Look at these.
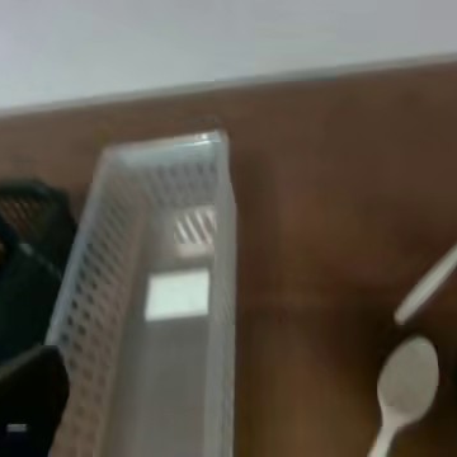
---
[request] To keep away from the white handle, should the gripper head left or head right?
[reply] Left
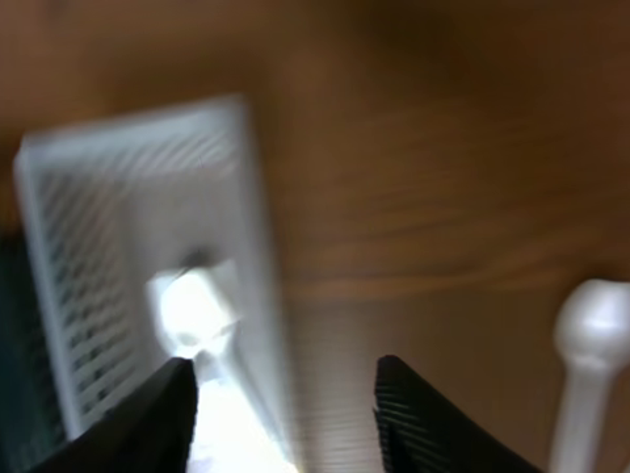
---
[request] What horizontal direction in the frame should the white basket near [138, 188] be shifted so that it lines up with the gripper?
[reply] Right
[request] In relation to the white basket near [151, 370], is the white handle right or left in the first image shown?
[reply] Right
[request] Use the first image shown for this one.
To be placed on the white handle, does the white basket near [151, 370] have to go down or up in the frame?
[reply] Up
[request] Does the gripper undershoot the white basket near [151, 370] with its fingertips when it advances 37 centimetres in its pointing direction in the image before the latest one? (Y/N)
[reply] N
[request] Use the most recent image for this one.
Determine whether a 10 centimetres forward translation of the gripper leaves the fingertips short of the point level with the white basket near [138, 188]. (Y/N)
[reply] Y
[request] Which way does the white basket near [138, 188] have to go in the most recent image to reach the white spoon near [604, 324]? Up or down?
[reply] Down
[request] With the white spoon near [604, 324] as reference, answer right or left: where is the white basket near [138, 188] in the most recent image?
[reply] Left
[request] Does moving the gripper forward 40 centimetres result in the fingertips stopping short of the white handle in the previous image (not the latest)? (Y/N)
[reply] N
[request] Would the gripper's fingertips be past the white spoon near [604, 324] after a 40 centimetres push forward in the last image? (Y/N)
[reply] Y
